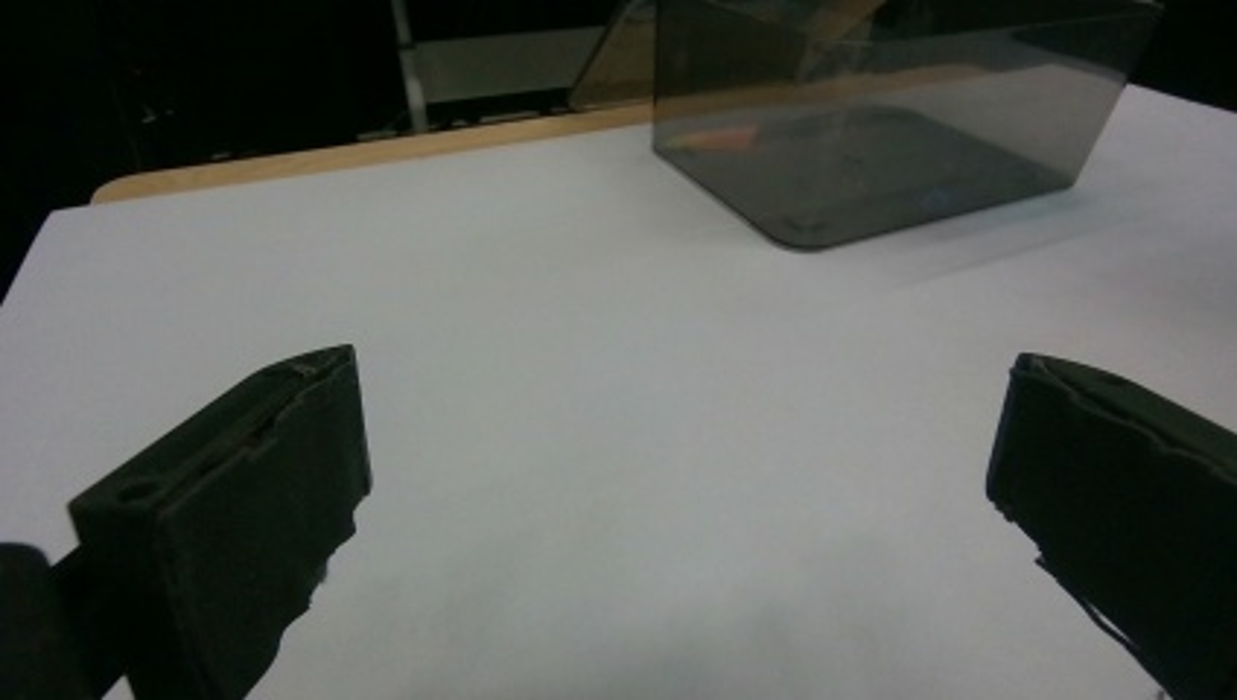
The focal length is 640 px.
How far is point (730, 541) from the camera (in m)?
0.19
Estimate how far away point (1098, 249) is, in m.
0.33
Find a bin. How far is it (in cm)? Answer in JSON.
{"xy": [876, 132], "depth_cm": 28.8}
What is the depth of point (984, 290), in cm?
29.5
